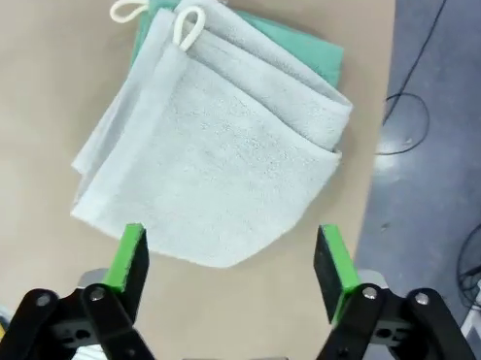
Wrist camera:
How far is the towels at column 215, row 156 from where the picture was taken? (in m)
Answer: Approx. 0.263 m.
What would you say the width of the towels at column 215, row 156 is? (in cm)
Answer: Approx. 17.4 cm.
